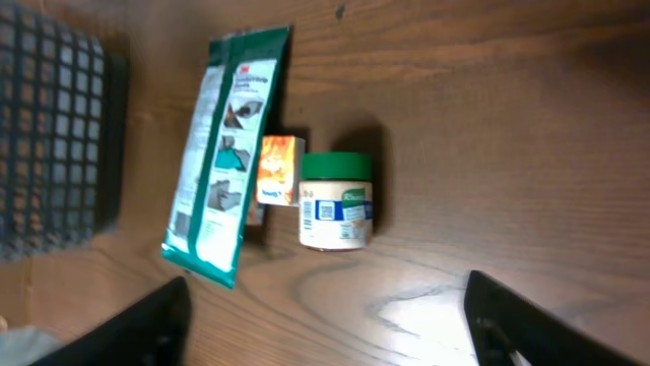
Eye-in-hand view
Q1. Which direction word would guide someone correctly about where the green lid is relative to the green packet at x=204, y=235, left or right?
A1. right

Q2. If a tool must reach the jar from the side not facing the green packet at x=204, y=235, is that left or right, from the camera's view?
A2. right

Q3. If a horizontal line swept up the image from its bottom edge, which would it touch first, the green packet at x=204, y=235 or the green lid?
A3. the green packet

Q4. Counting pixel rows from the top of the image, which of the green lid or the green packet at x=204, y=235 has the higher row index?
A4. the green packet

